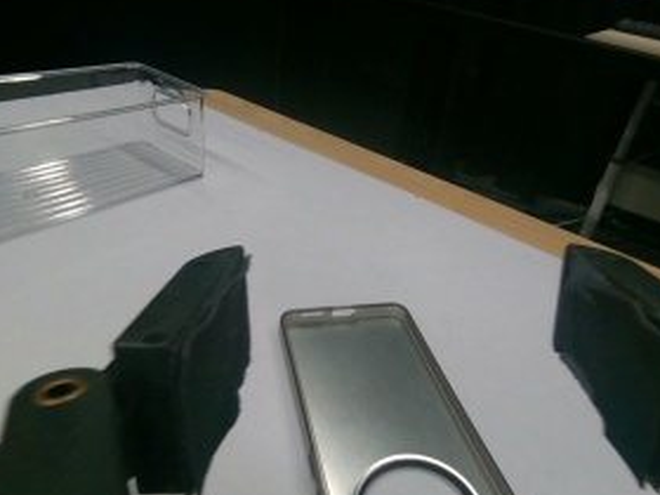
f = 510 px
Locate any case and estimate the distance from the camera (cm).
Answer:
(380, 413), 25.3cm
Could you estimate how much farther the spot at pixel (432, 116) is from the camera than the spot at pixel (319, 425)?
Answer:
131.0cm.
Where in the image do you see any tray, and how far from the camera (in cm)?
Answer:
(15, 159), 33.9cm
